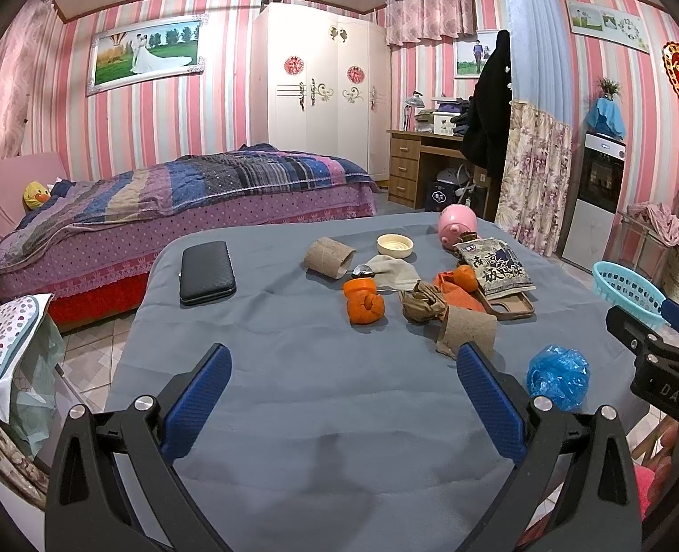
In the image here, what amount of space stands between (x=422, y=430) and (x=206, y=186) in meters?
1.17

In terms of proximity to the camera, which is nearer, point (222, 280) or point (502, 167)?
point (222, 280)

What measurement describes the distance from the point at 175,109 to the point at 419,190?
2653 mm

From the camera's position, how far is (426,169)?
2.34 meters

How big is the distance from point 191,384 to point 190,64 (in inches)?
128.51

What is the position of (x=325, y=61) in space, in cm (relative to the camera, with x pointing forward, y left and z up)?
(220.9, 15.4, 220.3)

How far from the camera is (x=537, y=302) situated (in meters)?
0.33

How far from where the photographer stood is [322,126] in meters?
2.55

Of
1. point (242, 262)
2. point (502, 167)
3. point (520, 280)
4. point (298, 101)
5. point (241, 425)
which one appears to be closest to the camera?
point (241, 425)

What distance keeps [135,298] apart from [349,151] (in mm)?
2598

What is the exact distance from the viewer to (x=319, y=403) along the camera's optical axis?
0.21 metres

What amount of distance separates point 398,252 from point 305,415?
30.6 centimetres

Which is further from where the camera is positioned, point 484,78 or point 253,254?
point 484,78

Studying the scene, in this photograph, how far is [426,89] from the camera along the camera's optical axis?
243.3 cm

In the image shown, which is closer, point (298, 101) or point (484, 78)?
point (484, 78)

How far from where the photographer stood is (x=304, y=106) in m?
2.34

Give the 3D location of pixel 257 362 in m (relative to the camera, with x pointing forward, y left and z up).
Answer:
(0.251, 0.079, -0.084)

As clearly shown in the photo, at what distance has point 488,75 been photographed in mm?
1320

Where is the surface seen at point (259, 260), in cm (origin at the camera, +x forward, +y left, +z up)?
(42.2, 12.6, 2.4)

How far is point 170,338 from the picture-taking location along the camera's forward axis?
0.27 metres

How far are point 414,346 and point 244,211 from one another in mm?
1039

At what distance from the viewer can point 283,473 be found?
15.7 cm

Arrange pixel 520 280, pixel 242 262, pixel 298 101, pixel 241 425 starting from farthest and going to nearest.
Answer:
pixel 298 101 > pixel 242 262 > pixel 520 280 > pixel 241 425
